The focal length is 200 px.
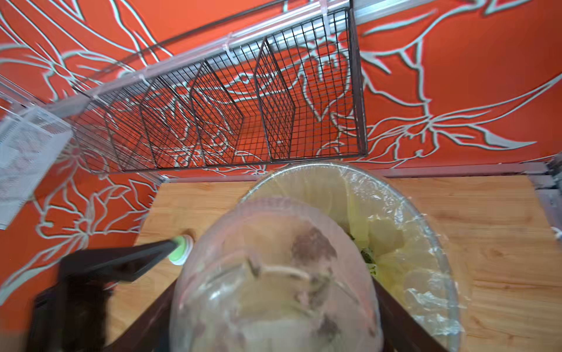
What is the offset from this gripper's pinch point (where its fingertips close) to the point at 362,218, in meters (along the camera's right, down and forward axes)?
(0.124, 0.012, 0.186)

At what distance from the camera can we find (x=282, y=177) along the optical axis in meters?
0.30

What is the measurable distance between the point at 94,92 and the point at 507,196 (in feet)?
2.96

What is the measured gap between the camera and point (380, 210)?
237mm

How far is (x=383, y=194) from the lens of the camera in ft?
0.74

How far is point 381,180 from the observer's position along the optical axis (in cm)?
22.9

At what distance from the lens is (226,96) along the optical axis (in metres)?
0.42

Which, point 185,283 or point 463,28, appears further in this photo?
point 463,28

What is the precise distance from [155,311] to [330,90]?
37.5cm

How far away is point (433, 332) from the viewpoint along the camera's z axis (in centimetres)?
15.7

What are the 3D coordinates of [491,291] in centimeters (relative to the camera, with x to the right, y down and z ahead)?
(38.4, 19.7, 34.8)

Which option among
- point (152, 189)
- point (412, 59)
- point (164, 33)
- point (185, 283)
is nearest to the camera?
point (185, 283)

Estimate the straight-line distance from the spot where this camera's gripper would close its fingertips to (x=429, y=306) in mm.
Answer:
154

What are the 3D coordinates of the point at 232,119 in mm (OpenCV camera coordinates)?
(-103, -118, 477)

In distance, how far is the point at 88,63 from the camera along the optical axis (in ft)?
1.33

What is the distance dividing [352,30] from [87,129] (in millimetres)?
829

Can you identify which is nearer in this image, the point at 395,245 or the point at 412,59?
the point at 395,245

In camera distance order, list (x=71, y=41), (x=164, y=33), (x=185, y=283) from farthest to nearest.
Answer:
(x=71, y=41)
(x=164, y=33)
(x=185, y=283)

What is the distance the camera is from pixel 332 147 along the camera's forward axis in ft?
1.61

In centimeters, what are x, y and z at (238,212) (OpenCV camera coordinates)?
(-1.5, 1.5, 8.0)

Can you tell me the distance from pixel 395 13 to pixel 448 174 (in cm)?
38.8

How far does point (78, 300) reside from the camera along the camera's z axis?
0.561 ft

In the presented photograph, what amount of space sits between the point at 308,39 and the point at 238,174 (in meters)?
0.51

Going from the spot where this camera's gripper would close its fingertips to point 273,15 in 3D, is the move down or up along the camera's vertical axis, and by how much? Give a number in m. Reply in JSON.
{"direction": "up", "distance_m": 0.250}

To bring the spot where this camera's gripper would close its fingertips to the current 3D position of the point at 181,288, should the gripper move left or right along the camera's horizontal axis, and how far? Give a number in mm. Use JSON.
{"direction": "left", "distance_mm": 33}

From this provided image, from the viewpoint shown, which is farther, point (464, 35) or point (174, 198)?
point (174, 198)

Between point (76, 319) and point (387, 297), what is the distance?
23.8 centimetres
